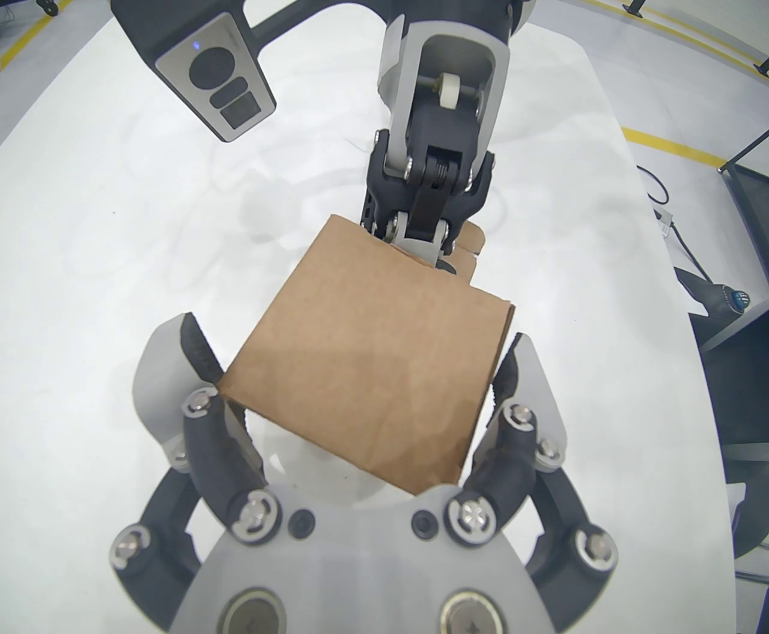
Prompt: the carton at (366, 414) how wide
Give it in inches.
Response: 3.1 in

